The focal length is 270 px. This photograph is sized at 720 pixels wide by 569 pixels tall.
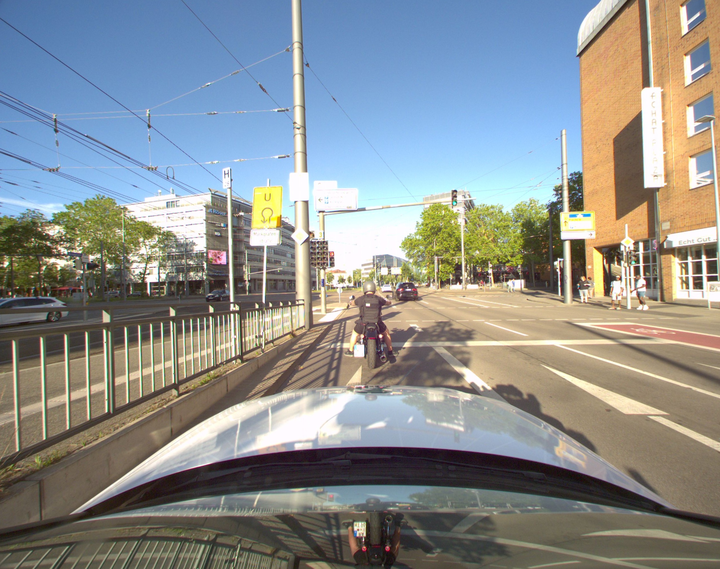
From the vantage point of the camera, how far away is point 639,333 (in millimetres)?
7820

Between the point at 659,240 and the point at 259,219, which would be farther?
the point at 659,240

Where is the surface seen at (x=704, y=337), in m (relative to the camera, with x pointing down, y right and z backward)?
(1.43, 9.07, -7.20)

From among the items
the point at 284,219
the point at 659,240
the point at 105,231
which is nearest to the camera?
the point at 284,219

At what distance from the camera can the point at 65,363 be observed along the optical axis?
15.0ft

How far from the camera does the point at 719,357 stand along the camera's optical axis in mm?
5319

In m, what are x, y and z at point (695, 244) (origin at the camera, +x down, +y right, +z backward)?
(-2.03, 17.70, -14.44)

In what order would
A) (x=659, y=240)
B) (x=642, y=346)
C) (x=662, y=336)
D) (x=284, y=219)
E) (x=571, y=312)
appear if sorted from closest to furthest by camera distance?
(x=284, y=219) → (x=642, y=346) → (x=662, y=336) → (x=571, y=312) → (x=659, y=240)

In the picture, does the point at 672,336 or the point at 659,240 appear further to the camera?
the point at 659,240

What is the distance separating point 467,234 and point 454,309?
53.7 metres

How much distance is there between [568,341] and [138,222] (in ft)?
244

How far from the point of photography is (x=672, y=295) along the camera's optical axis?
15525 mm

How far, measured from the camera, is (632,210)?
17.8 metres

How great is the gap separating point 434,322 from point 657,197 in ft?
56.0

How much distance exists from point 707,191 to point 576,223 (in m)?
5.43

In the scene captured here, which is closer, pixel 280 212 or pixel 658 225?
pixel 280 212

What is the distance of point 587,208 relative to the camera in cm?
2140

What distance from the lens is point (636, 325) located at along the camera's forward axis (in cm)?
922

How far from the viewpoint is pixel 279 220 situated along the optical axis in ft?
17.9

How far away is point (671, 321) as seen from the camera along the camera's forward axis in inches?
392

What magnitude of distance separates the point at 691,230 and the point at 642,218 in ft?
9.71

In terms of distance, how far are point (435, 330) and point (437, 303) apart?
11745 mm

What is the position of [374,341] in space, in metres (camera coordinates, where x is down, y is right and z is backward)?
(1.01, 0.17, -4.74)
